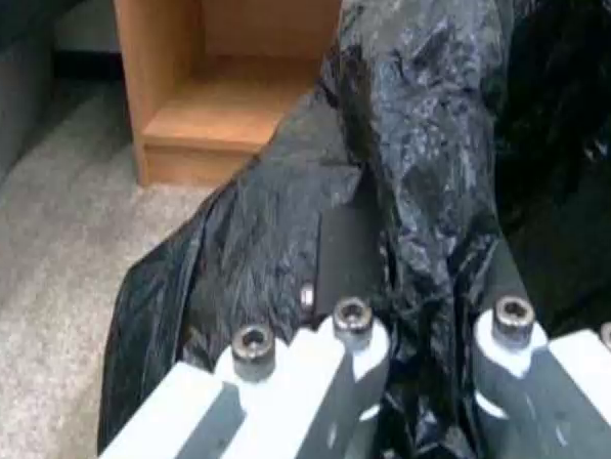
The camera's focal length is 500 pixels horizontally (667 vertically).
For this image, determine the depth of the bag at x=427, y=324. [m]
0.099 m
How much more remote from the camera is the spot at x=207, y=34 than the spot at x=420, y=264 (m)?
0.883 m
What is the depth value of the spot at x=325, y=297 (m)?
0.103 m
how far is it the spot at x=11, y=272 to the bag at x=427, y=324
[m]
0.660 m
How far away from the viewer does the spot at x=439, y=59 sit (m)?
0.117 m
